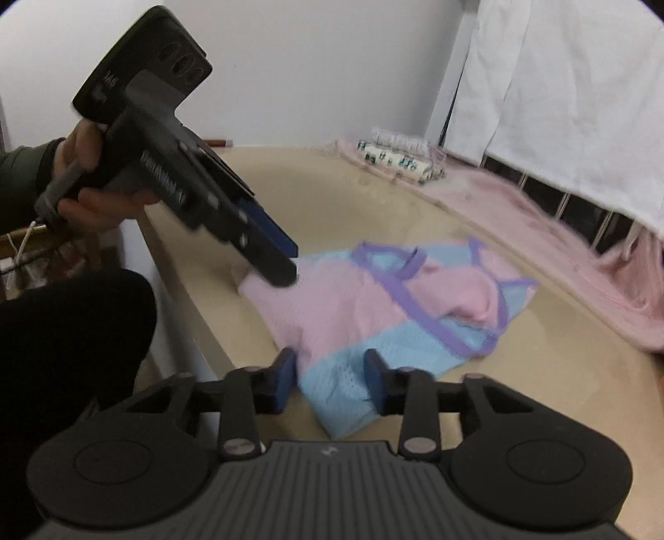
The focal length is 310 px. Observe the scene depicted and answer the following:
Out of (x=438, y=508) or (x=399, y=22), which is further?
(x=399, y=22)

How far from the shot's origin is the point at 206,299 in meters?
0.20

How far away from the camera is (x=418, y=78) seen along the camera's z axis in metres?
0.75

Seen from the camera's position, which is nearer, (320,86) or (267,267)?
(267,267)

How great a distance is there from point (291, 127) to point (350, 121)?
181 millimetres

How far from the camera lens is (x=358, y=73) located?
630mm

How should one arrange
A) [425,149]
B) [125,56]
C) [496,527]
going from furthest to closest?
[425,149] > [125,56] > [496,527]

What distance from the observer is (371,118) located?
74.8 centimetres

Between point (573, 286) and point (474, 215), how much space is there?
0.747ft

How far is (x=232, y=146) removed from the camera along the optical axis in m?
0.56

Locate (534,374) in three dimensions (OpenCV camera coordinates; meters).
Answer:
(0.175, 0.078, 0.219)

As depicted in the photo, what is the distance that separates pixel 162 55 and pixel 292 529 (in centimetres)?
21.8

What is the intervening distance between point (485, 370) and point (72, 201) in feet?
1.04

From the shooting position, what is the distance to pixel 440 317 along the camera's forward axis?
22.0cm

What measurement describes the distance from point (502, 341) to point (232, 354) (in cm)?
22.5

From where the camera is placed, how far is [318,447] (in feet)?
0.19

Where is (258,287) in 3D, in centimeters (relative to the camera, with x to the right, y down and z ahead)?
(-4.9, 0.2, 20.5)

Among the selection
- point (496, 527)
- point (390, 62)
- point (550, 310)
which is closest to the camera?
point (496, 527)

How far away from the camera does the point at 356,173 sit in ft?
1.90

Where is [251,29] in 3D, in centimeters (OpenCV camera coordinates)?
(-14.7, -47.0, 42.0)

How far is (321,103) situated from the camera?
0.63m

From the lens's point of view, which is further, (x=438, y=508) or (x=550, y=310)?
(x=550, y=310)

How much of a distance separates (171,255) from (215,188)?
9.6 centimetres
